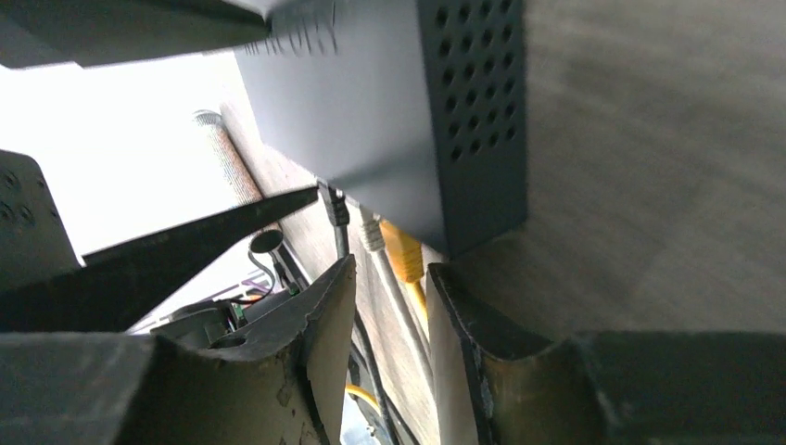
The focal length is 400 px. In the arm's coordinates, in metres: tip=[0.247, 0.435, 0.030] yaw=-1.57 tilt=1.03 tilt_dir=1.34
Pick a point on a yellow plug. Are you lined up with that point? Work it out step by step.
Yellow plug: pixel (405, 252)
Going straight down, the gripper lands at: (390, 267)
Gap right in the picture ≈ 0.008 m
Gap up in the picture ≈ 0.014 m
Picture right, in the arm's axes = (cos(yaw), sin(yaw)) = (cos(-1.57), sin(-1.57)) = (0.001, -1.000)
Picture up, in the arm's axes = (-sin(yaw), cos(yaw)) = (1.000, 0.001)
Move = gap right · picture right + gap up · picture up = 0.008 · (0.001, -1.000) + 0.014 · (1.000, 0.001) = (0.014, -0.008) m
Goal = tip + move = (0.247, 0.435) + (0.014, -0.008) = (0.261, 0.427) m
Distance to move = √(0.014² + (-0.008)²) = 0.016 m
Lined up (within 0.02 m)? 0.016 < 0.02, so yes
